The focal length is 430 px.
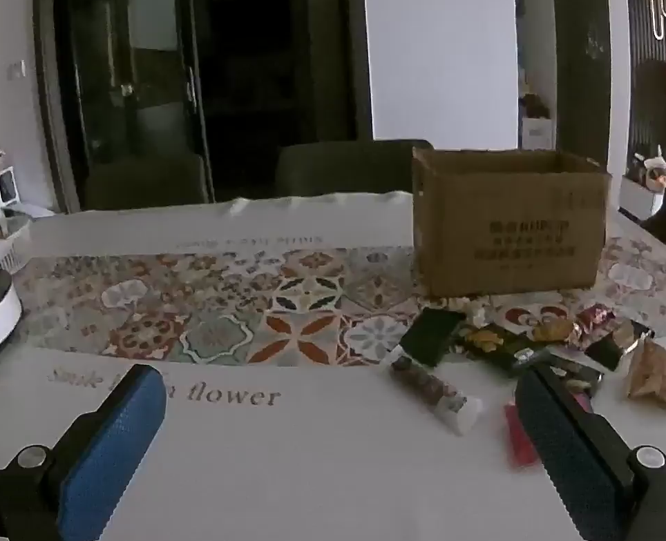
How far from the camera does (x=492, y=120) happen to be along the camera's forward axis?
1.532 metres

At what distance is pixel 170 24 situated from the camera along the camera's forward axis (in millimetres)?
1529

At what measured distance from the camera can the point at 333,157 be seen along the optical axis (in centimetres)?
94.3

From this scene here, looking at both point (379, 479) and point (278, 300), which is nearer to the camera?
point (379, 479)

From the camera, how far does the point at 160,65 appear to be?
161.7 centimetres

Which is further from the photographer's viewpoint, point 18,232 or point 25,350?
point 18,232

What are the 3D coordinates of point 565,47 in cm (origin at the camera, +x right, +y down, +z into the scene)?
(198.0, -187.6, 285.0)

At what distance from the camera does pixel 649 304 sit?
0.425 metres

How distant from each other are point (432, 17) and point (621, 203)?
73.81 inches

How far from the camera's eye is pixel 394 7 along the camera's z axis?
4.456ft

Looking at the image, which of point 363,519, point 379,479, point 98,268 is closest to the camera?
point 363,519

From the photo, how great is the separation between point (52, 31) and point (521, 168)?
2.123 metres

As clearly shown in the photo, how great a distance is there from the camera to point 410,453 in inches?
11.73

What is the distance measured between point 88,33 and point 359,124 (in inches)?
54.70

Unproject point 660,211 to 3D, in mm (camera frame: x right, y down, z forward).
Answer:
(732, -121, 735)

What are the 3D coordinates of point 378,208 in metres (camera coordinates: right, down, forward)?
(0.090, -0.120, 0.820)

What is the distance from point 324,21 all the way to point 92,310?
151.4cm

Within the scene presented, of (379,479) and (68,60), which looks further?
(68,60)

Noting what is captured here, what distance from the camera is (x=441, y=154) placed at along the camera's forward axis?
55.5 cm

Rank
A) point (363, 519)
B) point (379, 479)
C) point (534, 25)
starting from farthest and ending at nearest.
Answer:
point (534, 25) → point (379, 479) → point (363, 519)

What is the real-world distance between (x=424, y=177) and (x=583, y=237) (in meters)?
0.211

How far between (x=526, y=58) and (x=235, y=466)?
452.5cm

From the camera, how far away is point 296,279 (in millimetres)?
576
